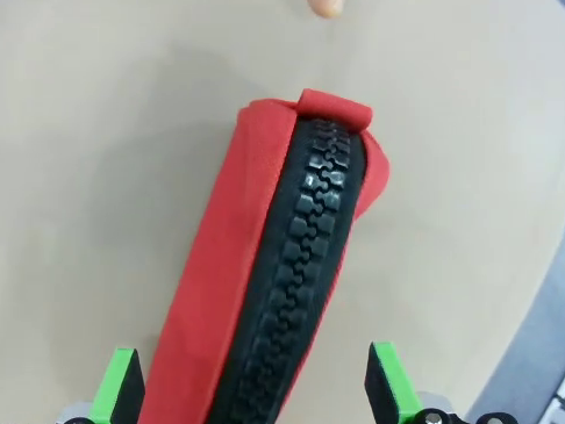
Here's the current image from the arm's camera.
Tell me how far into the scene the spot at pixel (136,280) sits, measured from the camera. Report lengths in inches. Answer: Its depth is about 8.6 in.
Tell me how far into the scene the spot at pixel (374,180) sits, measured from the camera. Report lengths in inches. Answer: Its depth is about 6.5 in.
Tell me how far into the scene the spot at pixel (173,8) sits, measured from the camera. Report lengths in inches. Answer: Its depth is about 8.7 in.
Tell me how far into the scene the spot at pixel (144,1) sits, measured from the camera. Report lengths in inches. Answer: Its depth is about 8.5 in.
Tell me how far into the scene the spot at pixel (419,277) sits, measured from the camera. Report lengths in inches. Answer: Its depth is about 10.0 in.
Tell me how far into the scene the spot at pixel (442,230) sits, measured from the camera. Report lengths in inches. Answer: Its depth is about 10.1 in.
